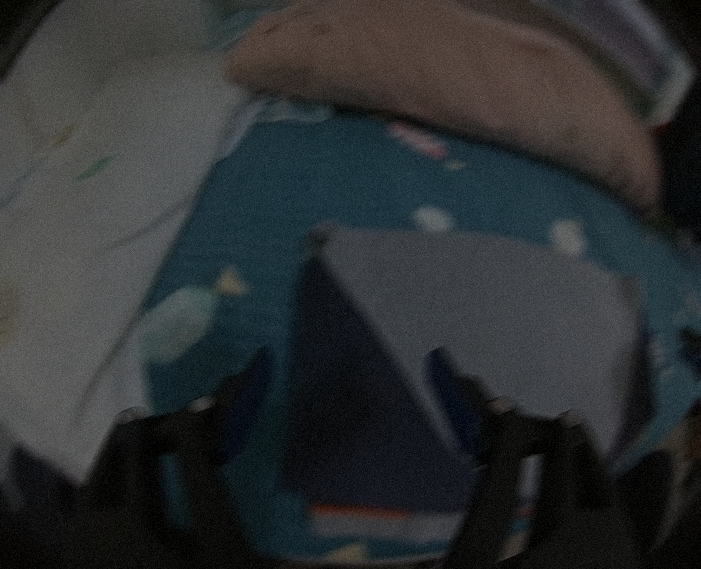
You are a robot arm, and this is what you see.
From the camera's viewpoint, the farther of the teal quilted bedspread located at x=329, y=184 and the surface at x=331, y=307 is the teal quilted bedspread located at x=329, y=184.
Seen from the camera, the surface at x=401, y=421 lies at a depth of 16 cm.
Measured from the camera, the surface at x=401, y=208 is 29 cm away.
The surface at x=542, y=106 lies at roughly 27 cm from the camera.
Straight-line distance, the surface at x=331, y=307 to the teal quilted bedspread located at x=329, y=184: 16 cm.
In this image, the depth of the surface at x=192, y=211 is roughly 26 cm.
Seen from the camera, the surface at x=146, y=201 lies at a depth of 21 cm.
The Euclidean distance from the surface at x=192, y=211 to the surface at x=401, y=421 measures 30 cm.
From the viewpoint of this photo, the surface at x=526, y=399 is 18 cm away.
